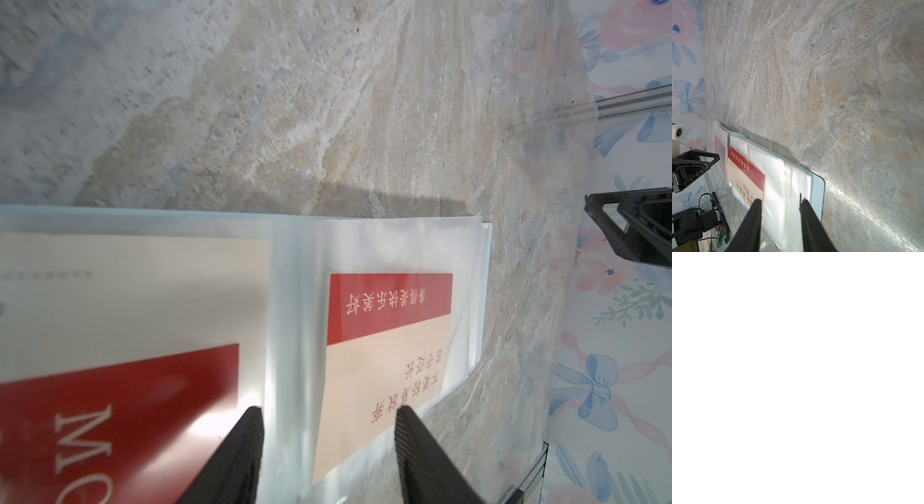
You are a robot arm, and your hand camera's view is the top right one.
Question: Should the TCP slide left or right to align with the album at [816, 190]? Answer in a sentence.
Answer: The side of the gripper that the album at [816, 190] is on is the right.

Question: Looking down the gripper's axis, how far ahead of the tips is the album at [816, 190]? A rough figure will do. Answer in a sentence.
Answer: The fingertips would draw even with the album at [816, 190] after a forward move of 6cm.

